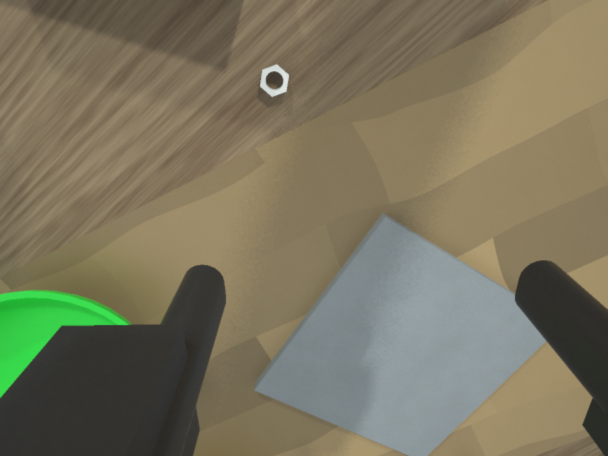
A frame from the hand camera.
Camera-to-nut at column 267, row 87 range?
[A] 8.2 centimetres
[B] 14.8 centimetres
B
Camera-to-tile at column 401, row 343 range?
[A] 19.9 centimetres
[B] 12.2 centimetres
A
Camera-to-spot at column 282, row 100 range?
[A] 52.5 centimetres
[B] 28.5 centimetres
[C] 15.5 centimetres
C
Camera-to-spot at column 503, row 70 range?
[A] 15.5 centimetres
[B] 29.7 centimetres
A
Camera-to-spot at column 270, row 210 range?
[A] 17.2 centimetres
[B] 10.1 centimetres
A
